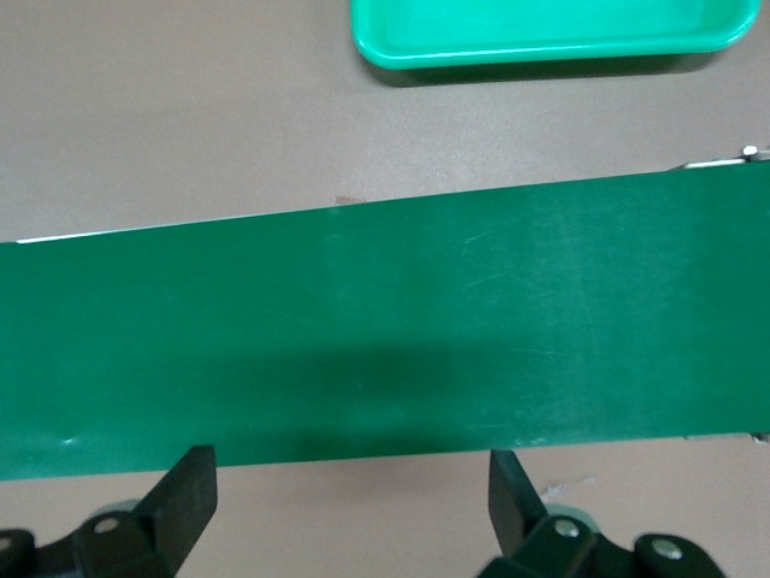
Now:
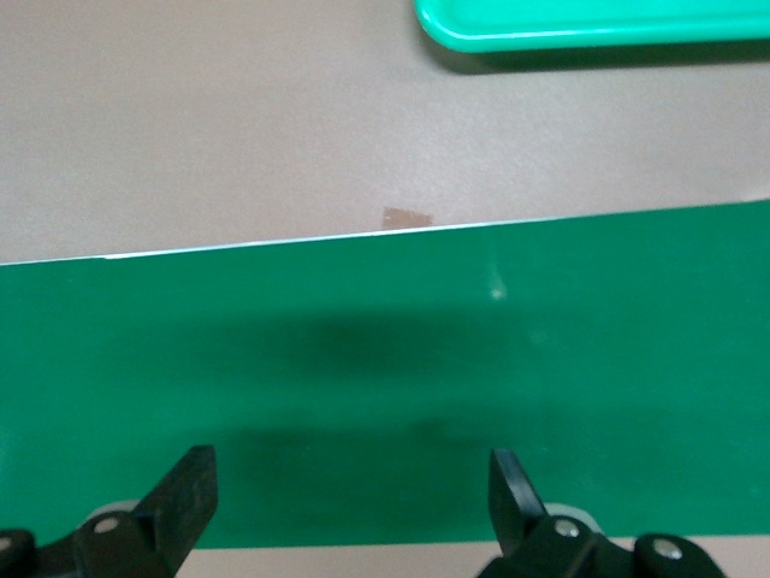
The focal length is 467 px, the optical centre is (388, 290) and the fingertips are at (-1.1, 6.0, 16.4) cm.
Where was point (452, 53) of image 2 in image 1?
[384, 70]
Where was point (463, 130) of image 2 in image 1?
[397, 132]
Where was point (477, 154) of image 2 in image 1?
[409, 151]
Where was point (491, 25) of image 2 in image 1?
[416, 47]
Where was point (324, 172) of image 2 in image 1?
[285, 168]
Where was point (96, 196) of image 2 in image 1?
[97, 190]
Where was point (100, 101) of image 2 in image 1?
[98, 112]
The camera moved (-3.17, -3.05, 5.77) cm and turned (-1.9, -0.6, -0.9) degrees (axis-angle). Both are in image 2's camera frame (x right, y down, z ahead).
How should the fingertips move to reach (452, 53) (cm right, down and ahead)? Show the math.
Same point in image 1: (384, 70)
Lens distortion: small
Corrected for the turn = (384, 70) rotated by (1.9, 0.6, 0.9) degrees = (393, 51)
Parallax in x = 393 - 452 = -59 px
Pixels from centre = 393 - 388 = 5 px
Depth = (focal length × move right - pixels from centre × move ahead) / parallax = (467 × (-3.17) - 5 × 5.77) / (-59) = (-1480.39 - 28.85) / (-59) = -1509.24 / (-59) = 25.6 cm
Right of the camera = (x - centre x) × depth / focal length = (452 - 388) × 25.6 / 467 = 3.5 cm
Down from the camera = (y - centre y) × depth / focal length = (53 - 290) × 25.6 / 467 = -13.0 cm
Offset = (right, down, depth) - fingertips = (3.5, -13.0, 25.6) - (-1.1, 6.0, 16.4) = (4.6, -19.0, 9.2) cm
Between the fingers? no
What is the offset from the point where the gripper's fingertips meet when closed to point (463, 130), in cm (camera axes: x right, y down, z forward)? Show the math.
Same point in image 1: (397, 132)
Lens distortion: small
Corrected for the turn = (397, 132) rotated by (1.9, 0.6, 0.9) degrees = (405, 115)
Parallax in x = 405 - 463 = -58 px
Pixels from centre = 405 - 388 = 17 px
Depth = (focal length × move right - pixels from centre × move ahead) / parallax = (467 × (-3.17) - 17 × 5.77) / (-58) = (-1480.39 - 98.09) / (-58) = -1578.48 / (-58) = 27.2 cm
Right of the camera = (x - centre x) × depth / focal length = (463 - 388) × 27.2 / 467 = 4.4 cm
Down from the camera = (y - centre y) × depth / focal length = (130 - 290) × 27.2 / 467 = -9.3 cm
Offset = (right, down, depth) - fingertips = (4.4, -9.3, 27.2) - (-1.1, 6.0, 16.4) = (5.5, -15.3, 10.8) cm
Between the fingers? no
